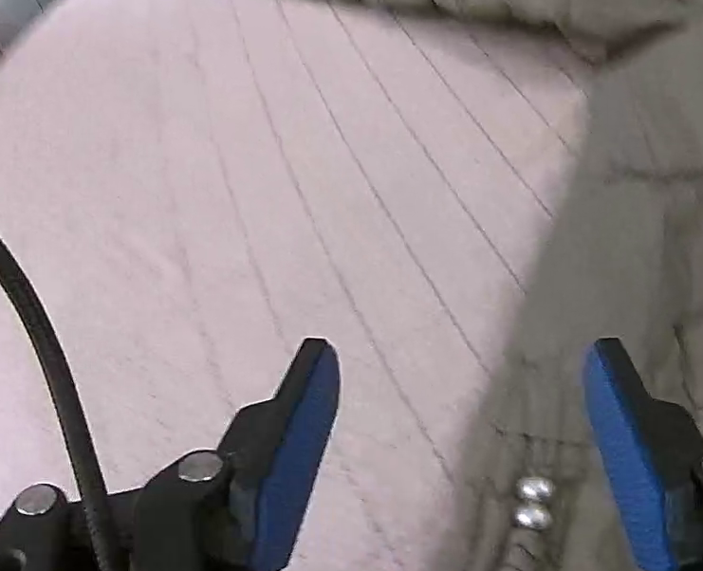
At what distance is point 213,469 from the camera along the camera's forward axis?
8.2cm

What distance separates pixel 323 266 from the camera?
0.904ft

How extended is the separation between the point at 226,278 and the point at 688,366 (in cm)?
21.0

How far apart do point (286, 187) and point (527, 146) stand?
0.131m

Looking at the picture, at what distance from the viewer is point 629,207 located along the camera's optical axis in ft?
0.704

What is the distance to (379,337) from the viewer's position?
25.1 centimetres

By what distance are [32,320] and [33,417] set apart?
0.759ft

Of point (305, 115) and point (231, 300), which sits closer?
point (231, 300)

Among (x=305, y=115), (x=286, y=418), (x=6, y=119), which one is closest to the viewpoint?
(x=286, y=418)

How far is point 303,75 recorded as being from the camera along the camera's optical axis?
358mm

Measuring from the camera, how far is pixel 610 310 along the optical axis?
7.73 inches

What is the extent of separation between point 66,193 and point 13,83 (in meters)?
0.211

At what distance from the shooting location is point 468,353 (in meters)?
0.238

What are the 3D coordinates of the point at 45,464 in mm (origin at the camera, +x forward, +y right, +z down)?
(252, -155, 92)

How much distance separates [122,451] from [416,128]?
227mm

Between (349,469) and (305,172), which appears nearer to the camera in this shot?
(349,469)

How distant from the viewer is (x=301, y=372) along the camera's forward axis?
0.107 meters

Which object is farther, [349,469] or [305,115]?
[305,115]

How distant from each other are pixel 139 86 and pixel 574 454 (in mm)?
372

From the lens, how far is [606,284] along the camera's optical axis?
0.201 m

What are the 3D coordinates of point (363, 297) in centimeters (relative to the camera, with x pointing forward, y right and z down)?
(26.2, 0.5, 0.5)

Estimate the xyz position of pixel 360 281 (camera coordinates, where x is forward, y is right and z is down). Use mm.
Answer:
(267, 4, -2)

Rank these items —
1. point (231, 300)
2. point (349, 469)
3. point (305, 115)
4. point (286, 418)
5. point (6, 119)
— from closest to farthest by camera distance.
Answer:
point (286, 418), point (349, 469), point (231, 300), point (305, 115), point (6, 119)
